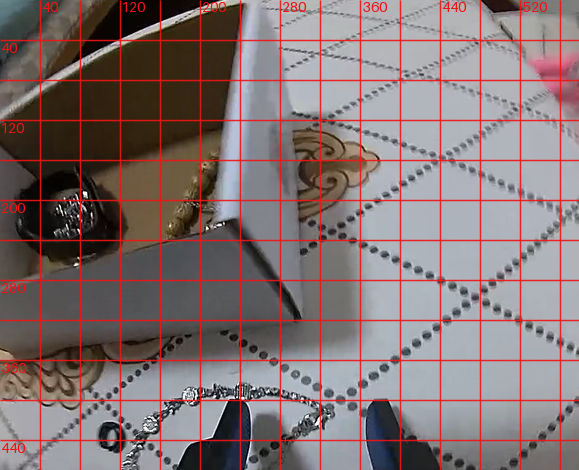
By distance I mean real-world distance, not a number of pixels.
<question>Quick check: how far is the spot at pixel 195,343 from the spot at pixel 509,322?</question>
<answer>They're about 12.0 cm apart.</answer>
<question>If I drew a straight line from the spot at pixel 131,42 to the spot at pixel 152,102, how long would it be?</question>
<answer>I'd say 3.8 cm.</answer>
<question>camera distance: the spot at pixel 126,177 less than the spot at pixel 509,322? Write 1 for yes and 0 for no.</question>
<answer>0</answer>
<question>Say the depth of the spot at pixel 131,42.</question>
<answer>Its depth is about 14.7 cm.</answer>
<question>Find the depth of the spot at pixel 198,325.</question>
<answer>Estimated at 13.5 cm.</answer>
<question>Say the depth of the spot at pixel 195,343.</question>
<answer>Estimated at 14.2 cm.</answer>
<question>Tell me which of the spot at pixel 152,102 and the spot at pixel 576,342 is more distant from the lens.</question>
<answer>Looks like the spot at pixel 152,102.</answer>
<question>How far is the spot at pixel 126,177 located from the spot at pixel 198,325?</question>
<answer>About 11.0 cm apart.</answer>
